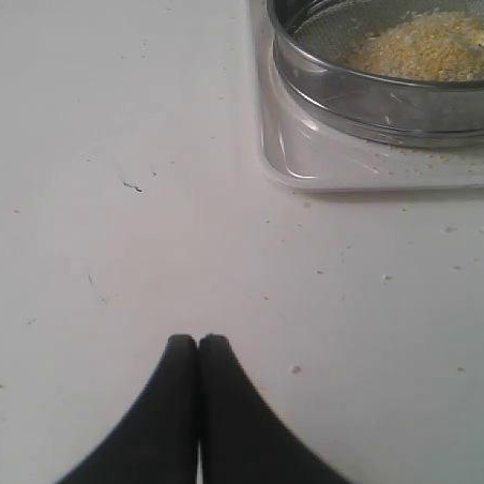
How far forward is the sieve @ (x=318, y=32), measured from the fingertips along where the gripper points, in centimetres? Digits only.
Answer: 34
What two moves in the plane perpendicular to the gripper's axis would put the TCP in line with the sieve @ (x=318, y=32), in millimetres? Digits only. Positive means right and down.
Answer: 99, -73
